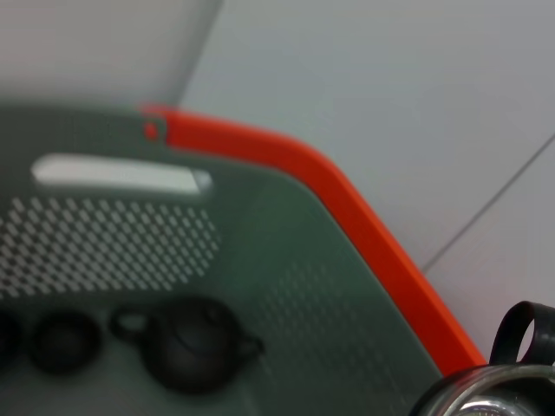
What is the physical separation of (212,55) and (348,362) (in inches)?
15.30

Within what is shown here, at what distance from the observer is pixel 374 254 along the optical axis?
0.33 meters

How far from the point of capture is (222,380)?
1.265ft

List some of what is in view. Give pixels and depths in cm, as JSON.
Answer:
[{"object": "small dark teacup", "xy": [65, 341], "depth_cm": 37.2}]

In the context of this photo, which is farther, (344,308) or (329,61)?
(329,61)

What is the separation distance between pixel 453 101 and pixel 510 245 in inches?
4.21

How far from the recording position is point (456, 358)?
285mm

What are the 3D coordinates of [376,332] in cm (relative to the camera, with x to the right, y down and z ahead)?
(5.8, 7.5, 32.5)

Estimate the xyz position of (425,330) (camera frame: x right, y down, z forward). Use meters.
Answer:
(0.081, 0.068, 0.300)

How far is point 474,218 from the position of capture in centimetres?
35.0

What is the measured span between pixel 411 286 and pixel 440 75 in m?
0.16

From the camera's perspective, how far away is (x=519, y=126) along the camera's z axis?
333mm

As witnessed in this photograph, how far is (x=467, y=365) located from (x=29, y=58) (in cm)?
48.9

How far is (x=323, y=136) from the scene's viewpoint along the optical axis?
46.9 cm

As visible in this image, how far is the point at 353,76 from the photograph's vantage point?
442mm

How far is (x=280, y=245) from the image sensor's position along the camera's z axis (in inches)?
15.36

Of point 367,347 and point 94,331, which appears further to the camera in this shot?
point 94,331

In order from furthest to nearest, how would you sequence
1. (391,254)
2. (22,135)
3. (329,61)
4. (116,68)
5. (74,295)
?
1. (116,68)
2. (329,61)
3. (74,295)
4. (391,254)
5. (22,135)
